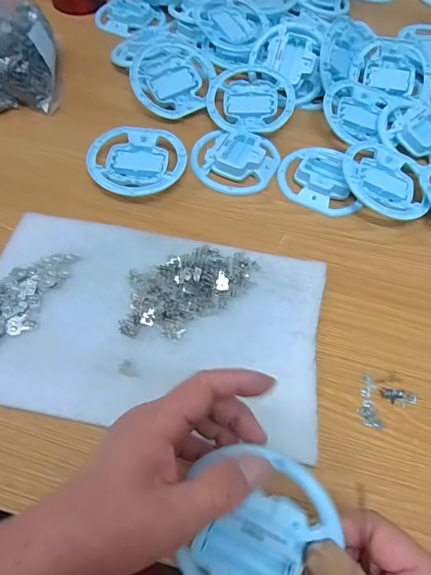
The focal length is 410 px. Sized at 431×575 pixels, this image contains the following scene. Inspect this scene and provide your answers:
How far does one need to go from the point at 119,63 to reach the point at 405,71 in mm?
381

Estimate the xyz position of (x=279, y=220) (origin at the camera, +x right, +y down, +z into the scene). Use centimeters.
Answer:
(6.9, -7.3, 44.5)

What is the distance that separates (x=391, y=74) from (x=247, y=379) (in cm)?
49.4

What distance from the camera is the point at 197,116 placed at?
525mm

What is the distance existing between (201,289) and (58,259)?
140 mm

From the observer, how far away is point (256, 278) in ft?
1.27

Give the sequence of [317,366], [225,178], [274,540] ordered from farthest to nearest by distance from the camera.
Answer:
1. [225,178]
2. [317,366]
3. [274,540]

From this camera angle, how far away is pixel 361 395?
0.35m

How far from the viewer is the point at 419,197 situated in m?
0.45

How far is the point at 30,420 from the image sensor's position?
0.32m

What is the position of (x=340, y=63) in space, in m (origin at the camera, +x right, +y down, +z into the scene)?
(0.161, -0.289, 0.531)

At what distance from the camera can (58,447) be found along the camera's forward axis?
1.023 ft

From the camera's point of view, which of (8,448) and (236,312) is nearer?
(8,448)

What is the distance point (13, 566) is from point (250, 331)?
0.759 ft

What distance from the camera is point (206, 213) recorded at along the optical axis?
0.45m

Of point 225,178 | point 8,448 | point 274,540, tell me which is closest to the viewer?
point 274,540

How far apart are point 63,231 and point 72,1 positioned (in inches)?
18.22

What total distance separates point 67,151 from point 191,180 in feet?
0.61

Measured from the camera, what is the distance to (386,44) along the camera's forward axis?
53.8 cm

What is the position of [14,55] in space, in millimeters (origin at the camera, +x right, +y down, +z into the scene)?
(-236, -273, 484)

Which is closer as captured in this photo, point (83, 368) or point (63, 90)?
point (83, 368)

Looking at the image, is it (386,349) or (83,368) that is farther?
(386,349)

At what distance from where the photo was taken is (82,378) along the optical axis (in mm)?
330
